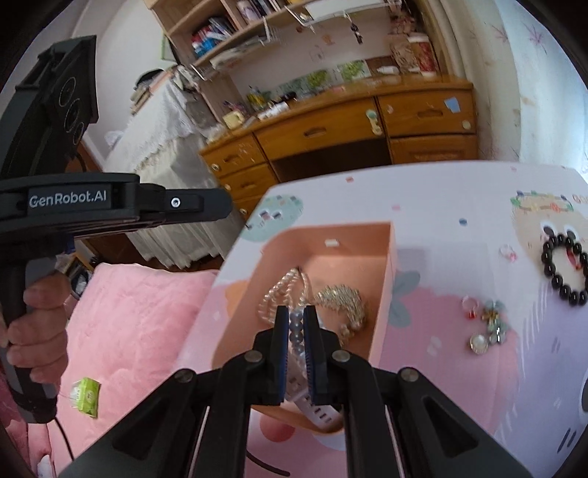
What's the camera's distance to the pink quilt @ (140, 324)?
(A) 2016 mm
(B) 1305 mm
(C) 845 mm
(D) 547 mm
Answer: (D) 547 mm
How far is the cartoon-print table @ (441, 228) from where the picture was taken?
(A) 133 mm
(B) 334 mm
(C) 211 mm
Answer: (C) 211 mm
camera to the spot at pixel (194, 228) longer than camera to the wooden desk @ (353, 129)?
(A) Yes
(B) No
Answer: (A) Yes
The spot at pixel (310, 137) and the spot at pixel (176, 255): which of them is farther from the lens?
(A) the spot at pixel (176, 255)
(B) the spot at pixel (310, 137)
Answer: (A) the spot at pixel (176, 255)
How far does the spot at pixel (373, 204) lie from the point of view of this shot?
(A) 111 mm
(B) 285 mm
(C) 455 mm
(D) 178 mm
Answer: (B) 285 mm
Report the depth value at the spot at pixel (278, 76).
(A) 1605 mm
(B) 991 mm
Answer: (B) 991 mm
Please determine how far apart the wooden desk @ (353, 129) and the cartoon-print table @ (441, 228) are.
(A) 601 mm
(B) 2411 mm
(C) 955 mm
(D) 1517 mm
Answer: (A) 601 mm
